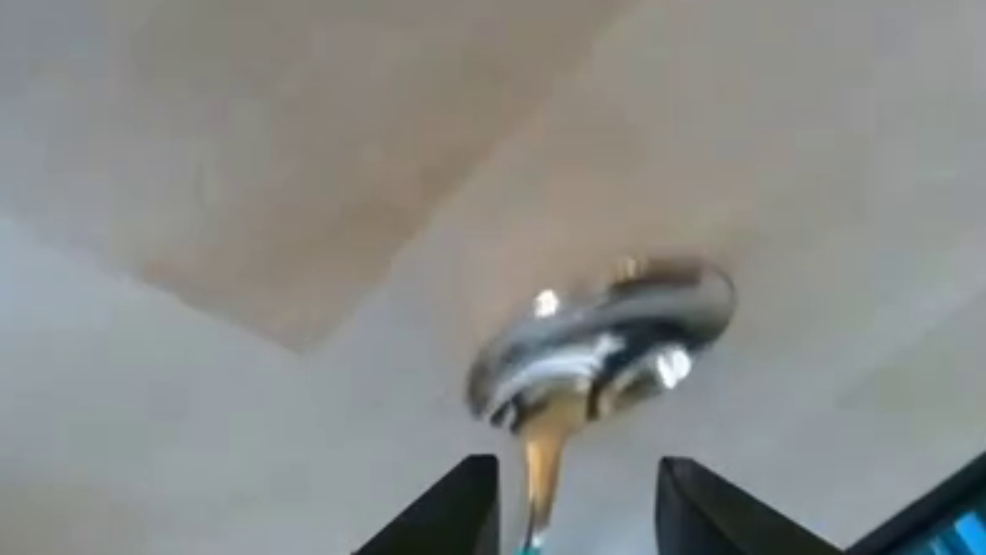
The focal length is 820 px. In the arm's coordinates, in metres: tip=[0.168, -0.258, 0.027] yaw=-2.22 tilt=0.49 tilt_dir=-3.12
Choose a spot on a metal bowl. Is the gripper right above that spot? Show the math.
Metal bowl: at (606, 349)
Going straight down, the gripper lands at: (493, 303)
Offset right in the image ≈ 0.021 m
Offset up in the image ≈ -0.015 m
Image right, in the arm's axes = (cos(yaw), sin(yaw)) = (cos(-2.22), sin(-2.22)) = (-0.605, -0.797)
Image up, in the arm's axes = (-sin(yaw), cos(yaw)) = (0.797, -0.605)
Move = offset right * image right + offset up * image up = 0.021 * (-0.605, -0.797) + (-0.015) * (0.797, -0.605) = (-0.025, -0.008) m
New position = tip + move = (0.168, -0.258) + (-0.025, -0.008) = (0.143, -0.266) m
Distance to move = sqrt((-0.025)^2 + (-0.008)^2) = 0.026 m
Lined up (within 0.02 m)? 0.026 >= 0.02, so no
